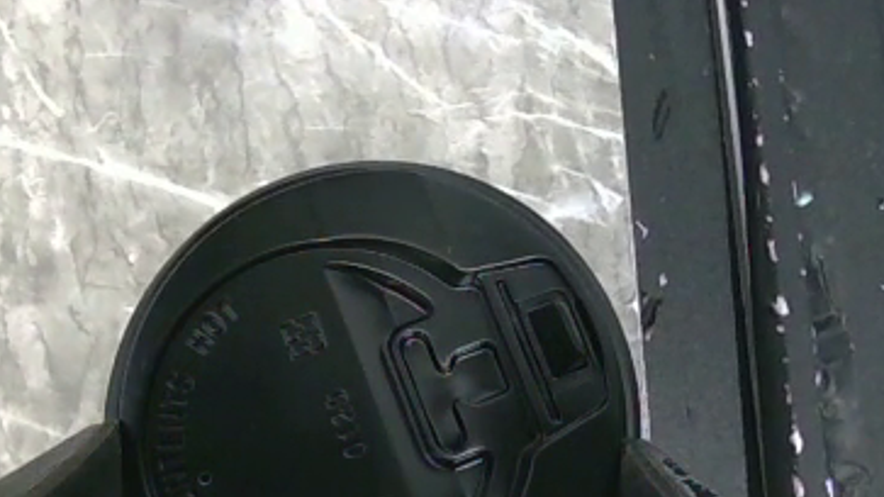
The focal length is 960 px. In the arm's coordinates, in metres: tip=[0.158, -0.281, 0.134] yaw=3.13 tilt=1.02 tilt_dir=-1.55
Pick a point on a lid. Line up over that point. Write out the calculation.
Lid: pixel (376, 403)
Spot straight below the gripper: (375, 460)
Gap right in the picture ~ 0.001 m
Gap up in the picture ~ 0.008 m
Picture right, in the arm's axes = (cos(yaw), sin(yaw)) = (cos(3.13), sin(3.13)) = (-1.000, 0.012)
Picture up, in the arm's axes = (-sin(yaw), cos(yaw)) = (-0.012, -1.000)
Move = gap right * picture right + gap up * picture up = 0.001 * (-1.000, 0.012) + 0.008 * (-0.012, -1.000) = (-0.001, -0.008) m
Target = tip + move = (0.158, -0.281) + (-0.001, -0.008) = (0.157, -0.289) m
Distance to move = sqrt((-0.001)**2 + (-0.008)**2) = 0.008 m
Lined up to begin with (within 0.02 m)? 0.008 < 0.02, so yes
